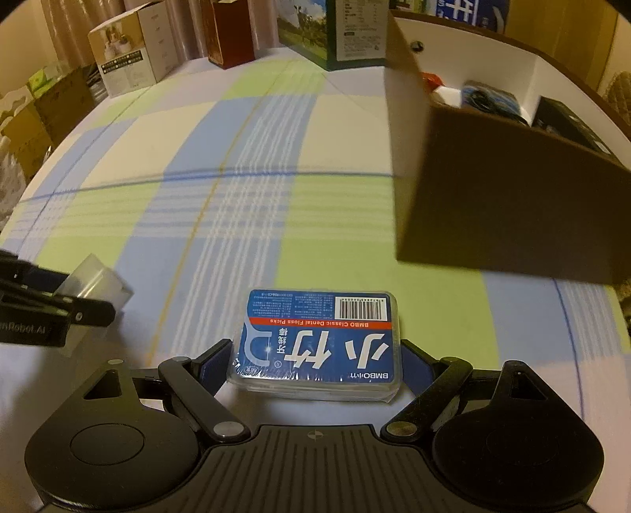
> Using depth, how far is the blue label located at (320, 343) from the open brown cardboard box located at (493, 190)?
4.5 inches
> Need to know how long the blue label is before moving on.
2.6 inches
